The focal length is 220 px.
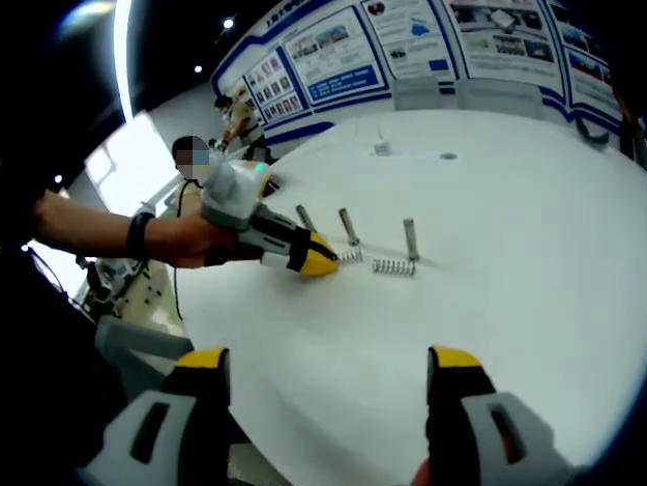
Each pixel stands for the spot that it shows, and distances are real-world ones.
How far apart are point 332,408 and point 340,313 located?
0.106 metres

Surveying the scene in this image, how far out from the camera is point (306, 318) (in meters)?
0.244

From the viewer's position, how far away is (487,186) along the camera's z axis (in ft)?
0.948

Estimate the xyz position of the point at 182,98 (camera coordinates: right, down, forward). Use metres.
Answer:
(-2.849, -2.909, 2.967)

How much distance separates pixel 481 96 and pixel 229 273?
1113 millimetres

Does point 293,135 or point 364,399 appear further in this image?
point 293,135

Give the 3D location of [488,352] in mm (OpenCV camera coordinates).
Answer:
(146, 97, 134)

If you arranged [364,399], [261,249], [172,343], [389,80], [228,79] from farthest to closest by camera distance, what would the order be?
[228,79], [389,80], [172,343], [261,249], [364,399]

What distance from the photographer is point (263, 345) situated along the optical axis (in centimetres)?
23.5

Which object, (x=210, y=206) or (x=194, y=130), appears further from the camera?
(x=194, y=130)

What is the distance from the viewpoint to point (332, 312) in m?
0.237

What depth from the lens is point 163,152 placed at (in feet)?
9.977

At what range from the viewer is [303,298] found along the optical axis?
269mm

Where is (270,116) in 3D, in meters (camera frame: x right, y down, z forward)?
(-0.884, -2.093, 3.099)

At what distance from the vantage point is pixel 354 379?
17.1 cm

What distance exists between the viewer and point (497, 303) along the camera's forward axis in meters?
0.161

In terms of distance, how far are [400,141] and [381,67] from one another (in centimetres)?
180.7

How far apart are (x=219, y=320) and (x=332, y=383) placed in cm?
20.6

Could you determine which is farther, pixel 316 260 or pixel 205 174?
pixel 316 260

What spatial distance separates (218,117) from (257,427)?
4980mm

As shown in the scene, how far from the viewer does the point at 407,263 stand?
241mm

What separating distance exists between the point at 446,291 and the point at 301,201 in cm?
35.8

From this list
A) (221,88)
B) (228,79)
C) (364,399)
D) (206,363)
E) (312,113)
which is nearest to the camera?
(206,363)
